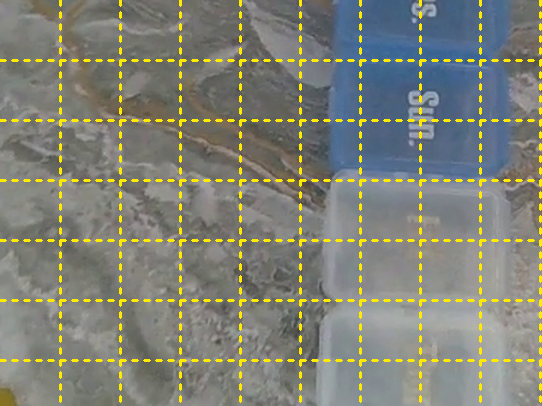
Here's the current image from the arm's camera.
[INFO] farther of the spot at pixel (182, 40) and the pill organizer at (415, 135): spot at pixel (182, 40)
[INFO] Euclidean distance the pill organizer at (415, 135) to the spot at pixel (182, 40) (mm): 66
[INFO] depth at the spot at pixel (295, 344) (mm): 156
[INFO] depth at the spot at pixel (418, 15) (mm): 144
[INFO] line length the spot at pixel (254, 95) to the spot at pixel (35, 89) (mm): 55
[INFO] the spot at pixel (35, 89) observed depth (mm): 164
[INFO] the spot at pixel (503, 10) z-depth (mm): 144
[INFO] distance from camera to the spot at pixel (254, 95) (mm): 164
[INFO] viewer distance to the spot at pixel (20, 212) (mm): 159
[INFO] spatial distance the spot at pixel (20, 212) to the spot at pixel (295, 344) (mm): 74
